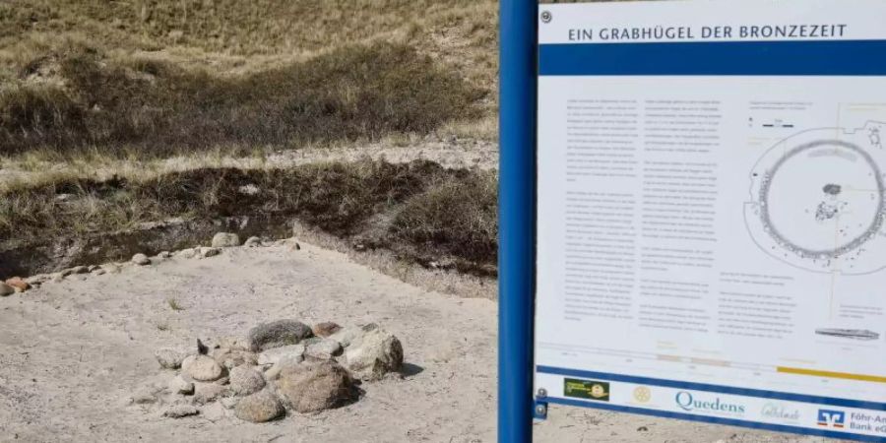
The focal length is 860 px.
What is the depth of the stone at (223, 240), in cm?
773.0
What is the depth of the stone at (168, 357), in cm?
522.3
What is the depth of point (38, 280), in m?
6.934
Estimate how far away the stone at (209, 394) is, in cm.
477.3
